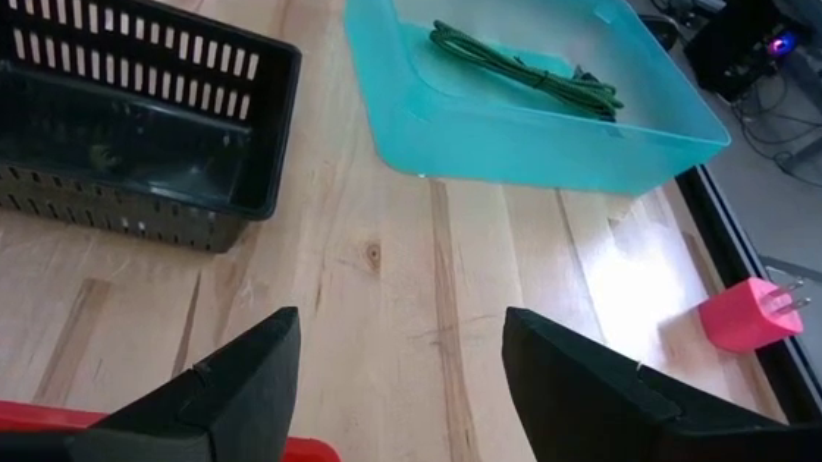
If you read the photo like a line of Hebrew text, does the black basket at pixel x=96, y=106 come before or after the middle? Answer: after
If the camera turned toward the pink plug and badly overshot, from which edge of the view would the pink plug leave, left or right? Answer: left
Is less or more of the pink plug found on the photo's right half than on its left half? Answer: more
